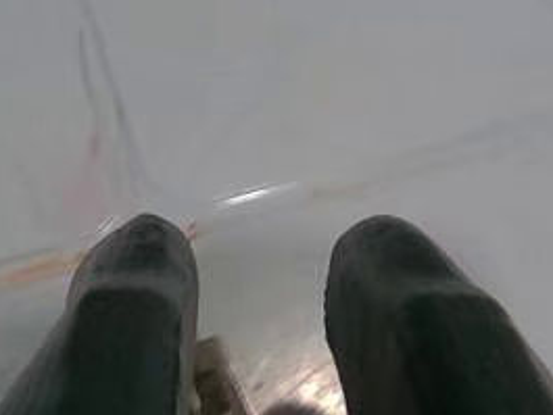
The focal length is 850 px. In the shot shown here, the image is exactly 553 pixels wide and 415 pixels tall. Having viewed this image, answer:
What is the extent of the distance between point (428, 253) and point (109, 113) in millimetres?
84

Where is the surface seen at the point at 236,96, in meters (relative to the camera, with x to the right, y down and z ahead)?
(-0.008, -0.022, 0.164)

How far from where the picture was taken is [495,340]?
72 millimetres

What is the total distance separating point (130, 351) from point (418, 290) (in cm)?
2.8

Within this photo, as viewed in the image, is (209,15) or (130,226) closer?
(130,226)

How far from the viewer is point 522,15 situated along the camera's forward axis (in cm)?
20.1

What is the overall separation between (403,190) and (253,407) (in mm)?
52

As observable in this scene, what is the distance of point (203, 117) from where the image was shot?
159 mm

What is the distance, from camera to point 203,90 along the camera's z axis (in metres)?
0.164

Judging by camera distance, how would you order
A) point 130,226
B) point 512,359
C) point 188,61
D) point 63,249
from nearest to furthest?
point 512,359
point 130,226
point 63,249
point 188,61

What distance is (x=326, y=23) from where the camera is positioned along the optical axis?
7.30 inches

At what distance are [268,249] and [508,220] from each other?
4.6 centimetres

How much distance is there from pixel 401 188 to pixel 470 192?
1.3 centimetres

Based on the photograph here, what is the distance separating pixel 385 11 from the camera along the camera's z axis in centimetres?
19.3

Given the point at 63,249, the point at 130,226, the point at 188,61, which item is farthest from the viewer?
the point at 188,61

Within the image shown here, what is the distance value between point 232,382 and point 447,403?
57mm

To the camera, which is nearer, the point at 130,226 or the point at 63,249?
the point at 130,226

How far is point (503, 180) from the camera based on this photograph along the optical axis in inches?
6.36

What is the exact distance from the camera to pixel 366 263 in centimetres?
9.2

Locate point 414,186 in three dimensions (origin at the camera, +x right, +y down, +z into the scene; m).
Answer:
(0.025, -0.004, 0.157)

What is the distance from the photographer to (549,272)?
0.486 feet

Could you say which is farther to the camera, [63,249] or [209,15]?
[209,15]

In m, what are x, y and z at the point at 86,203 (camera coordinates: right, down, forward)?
(-0.033, -0.001, 0.140)
